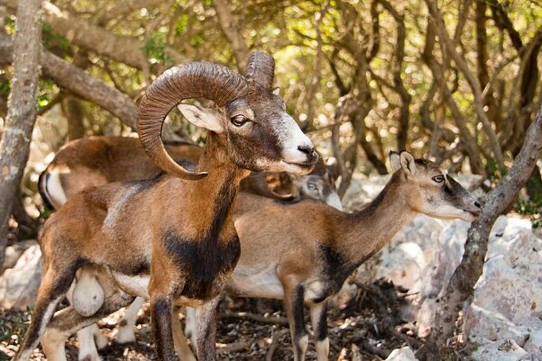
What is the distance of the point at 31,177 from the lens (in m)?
18.3

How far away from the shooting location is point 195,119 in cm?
781

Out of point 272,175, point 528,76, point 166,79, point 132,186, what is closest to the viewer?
point 166,79

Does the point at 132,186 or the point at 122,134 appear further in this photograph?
the point at 122,134

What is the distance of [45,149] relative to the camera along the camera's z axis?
70.4 ft

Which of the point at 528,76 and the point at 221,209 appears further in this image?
the point at 528,76

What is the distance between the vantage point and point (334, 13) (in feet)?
55.6

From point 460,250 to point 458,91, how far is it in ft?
28.3

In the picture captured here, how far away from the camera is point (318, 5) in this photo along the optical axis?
52.6 ft

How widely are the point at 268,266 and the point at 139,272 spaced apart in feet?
7.01

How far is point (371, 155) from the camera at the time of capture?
1858 cm

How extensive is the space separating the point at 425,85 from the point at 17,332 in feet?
37.4

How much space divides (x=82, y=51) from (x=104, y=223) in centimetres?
658

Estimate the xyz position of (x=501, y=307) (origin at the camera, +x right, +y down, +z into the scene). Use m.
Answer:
(2.42, 1.34, 10.32)

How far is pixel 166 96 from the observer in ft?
25.6

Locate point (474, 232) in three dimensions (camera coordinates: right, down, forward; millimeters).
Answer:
(1948, 499, 9402)

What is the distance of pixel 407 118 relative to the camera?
17.3 m

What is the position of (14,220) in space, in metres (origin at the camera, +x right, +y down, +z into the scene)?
(-4.00, 0.63, 15.20)

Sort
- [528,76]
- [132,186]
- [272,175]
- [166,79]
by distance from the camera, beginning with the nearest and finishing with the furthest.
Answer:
[166,79], [132,186], [272,175], [528,76]

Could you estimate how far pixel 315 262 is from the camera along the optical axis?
10.2m

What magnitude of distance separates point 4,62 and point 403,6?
25.9 ft

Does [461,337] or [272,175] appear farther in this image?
[272,175]

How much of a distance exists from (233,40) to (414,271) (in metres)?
4.01
